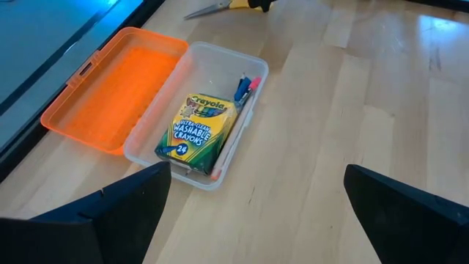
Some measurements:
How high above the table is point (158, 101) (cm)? 1.7cm
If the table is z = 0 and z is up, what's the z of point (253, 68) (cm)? 2.1cm
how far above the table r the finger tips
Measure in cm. 19.9cm
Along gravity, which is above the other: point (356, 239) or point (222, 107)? point (222, 107)
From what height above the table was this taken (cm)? 30.5cm
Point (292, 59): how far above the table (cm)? 0.0cm
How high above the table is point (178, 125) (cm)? 3.5cm
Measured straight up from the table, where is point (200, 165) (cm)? 3.2cm
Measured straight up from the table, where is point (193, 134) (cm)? 3.8cm
